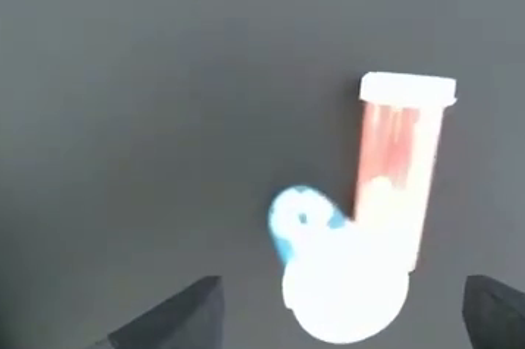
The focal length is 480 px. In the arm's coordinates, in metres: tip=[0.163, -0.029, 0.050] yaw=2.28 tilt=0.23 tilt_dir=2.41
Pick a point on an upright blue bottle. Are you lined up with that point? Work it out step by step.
Upright blue bottle: at (332, 264)
Going straight down, the gripper lands at: (342, 298)
Gap right in the picture ≈ -0.003 m
Gap up in the picture ≈ 0.010 m
Picture right, in the arm's axes = (cos(yaw), sin(yaw)) = (cos(2.28), sin(2.28)) = (-0.651, 0.759)
Picture up, in the arm's axes = (-sin(yaw), cos(yaw)) = (-0.759, -0.651)
Move = gap right × picture right + gap up × picture up = -0.003 × (-0.651, 0.759) + 0.010 × (-0.759, -0.651) = (-0.006, -0.009) m
Target = tip + move = (0.163, -0.029) + (-0.006, -0.009) = (0.157, -0.038) m
Length of the move = √((-0.006)² + (-0.009)²) = 0.011 m
Lined up (within 0.02 m)? 0.011 < 0.02, so yes
